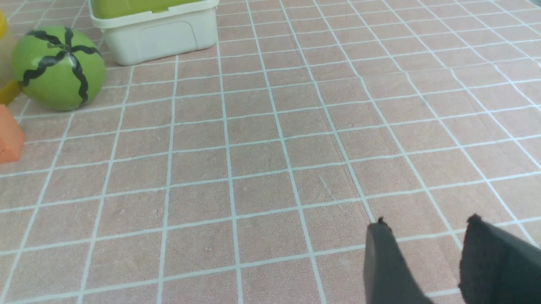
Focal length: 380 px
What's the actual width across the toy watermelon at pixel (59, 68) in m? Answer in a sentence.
It's about 0.074m across.
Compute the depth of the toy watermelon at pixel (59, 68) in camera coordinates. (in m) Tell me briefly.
Around 0.333m.
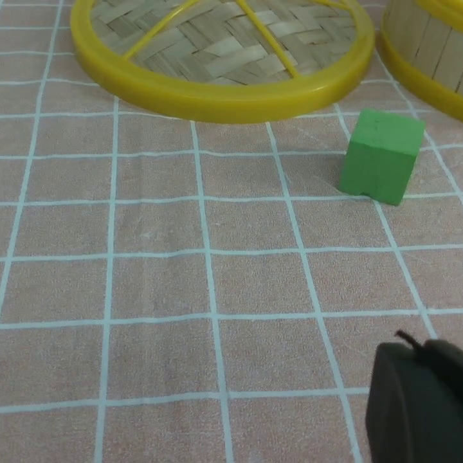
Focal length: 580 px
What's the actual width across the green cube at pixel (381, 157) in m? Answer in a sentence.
It's about 0.034m across.
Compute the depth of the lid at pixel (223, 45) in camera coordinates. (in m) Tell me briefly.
Around 0.376m.
